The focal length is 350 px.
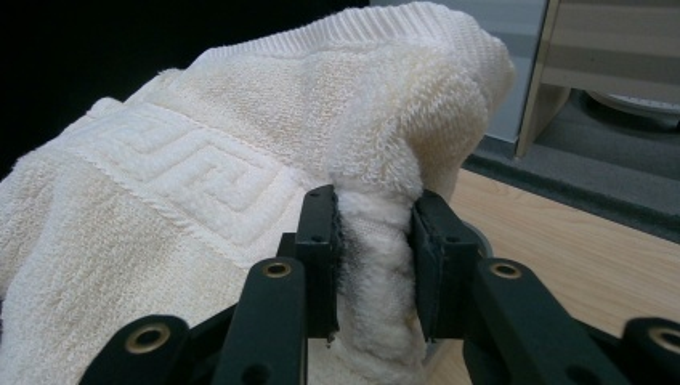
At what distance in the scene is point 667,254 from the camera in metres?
0.334

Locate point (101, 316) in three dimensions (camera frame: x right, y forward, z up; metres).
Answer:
(-0.063, 0.092, -0.033)

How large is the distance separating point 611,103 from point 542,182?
517 mm

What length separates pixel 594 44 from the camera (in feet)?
3.416

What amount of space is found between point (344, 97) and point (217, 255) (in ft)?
0.200

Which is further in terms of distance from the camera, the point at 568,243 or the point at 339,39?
the point at 568,243

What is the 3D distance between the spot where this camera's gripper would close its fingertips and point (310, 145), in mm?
29

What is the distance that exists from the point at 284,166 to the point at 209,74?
0.078 meters

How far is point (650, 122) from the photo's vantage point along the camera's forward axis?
4.813 ft

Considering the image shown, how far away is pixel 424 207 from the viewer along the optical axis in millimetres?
88

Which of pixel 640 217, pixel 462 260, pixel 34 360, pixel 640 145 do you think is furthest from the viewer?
pixel 640 145

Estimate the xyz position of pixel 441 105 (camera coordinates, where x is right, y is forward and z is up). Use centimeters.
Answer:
(2.7, 9.1, 2.3)

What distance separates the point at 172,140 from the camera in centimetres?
13.3

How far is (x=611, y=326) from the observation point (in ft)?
0.944

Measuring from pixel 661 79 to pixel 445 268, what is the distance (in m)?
1.347

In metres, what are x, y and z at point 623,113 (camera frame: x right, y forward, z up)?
(1.269, 1.548, 0.353)

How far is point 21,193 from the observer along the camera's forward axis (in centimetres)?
12.4

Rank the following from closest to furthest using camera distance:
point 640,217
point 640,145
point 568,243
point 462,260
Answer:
point 462,260, point 568,243, point 640,217, point 640,145

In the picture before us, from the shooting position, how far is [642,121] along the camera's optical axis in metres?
1.480

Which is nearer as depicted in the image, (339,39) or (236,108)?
(339,39)

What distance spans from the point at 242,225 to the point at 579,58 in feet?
4.363

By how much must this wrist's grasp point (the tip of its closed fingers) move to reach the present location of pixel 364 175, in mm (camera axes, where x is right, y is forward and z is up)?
(-2, -21, 11)

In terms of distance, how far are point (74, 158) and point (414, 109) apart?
125 mm

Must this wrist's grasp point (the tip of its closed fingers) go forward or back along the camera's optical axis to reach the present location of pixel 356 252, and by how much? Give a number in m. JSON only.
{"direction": "back", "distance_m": 0.024}

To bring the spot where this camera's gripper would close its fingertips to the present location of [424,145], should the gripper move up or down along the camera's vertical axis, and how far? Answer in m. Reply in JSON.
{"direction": "up", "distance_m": 0.019}

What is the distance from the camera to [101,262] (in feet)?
0.318

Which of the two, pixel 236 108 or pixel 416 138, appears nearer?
pixel 416 138
